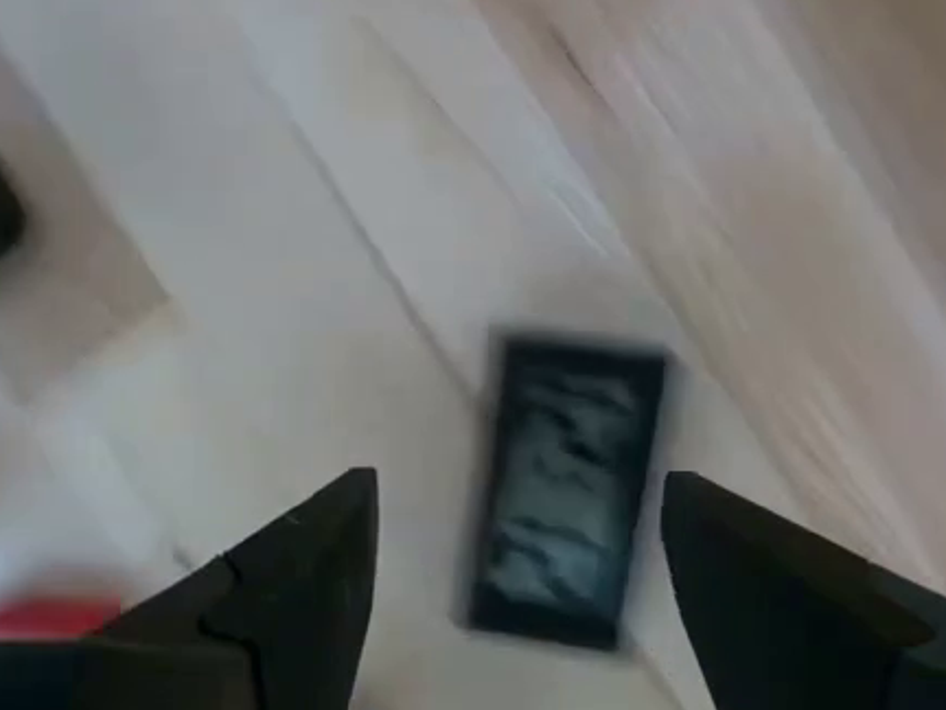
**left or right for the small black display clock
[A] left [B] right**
B

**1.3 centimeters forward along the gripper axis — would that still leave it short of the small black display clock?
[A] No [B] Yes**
B

